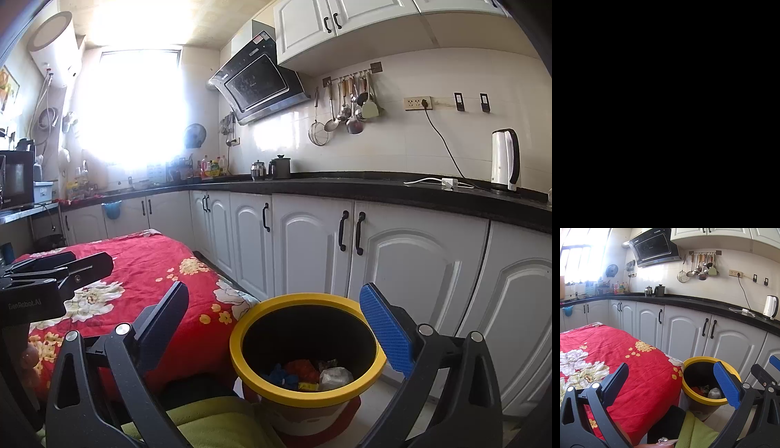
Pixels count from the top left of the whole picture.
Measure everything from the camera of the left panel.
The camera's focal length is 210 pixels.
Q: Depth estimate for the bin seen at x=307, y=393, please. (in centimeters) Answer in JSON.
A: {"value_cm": 20.3}
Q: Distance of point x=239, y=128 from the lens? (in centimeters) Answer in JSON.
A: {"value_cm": 204.2}
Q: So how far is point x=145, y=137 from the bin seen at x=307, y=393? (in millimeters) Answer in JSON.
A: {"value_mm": 2573}
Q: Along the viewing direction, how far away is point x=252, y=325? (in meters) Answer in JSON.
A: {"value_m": 0.376}
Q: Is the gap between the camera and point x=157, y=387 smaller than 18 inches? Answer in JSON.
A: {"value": true}
